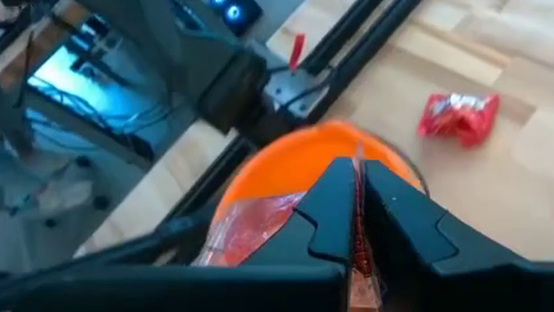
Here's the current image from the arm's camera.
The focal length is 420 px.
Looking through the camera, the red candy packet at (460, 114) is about 393 mm away.
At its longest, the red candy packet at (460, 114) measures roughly 69 mm.
